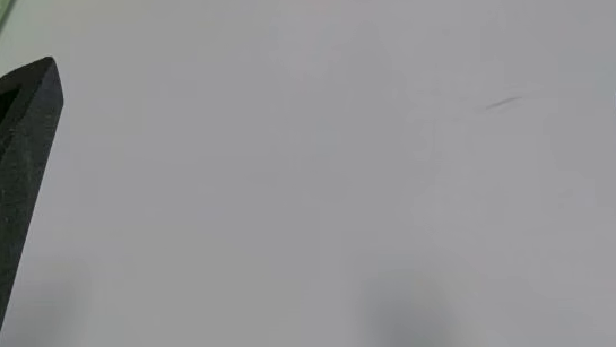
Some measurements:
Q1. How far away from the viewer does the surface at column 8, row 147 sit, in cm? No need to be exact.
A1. Approx. 10 centimetres

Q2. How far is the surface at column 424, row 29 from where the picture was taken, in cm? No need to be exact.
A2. Approx. 31 centimetres

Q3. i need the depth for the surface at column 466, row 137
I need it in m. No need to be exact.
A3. Approx. 0.26 metres

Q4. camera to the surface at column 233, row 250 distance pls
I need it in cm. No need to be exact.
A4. Approx. 23 centimetres

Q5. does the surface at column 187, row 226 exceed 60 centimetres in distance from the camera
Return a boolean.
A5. False

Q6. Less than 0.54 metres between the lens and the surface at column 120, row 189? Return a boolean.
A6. True

